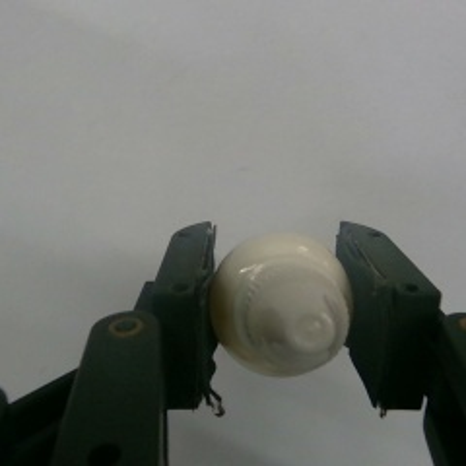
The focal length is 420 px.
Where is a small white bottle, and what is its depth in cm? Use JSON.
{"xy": [278, 292], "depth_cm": 8.0}
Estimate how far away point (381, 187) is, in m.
0.187
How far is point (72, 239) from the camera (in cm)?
18.3
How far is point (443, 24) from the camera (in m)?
0.197
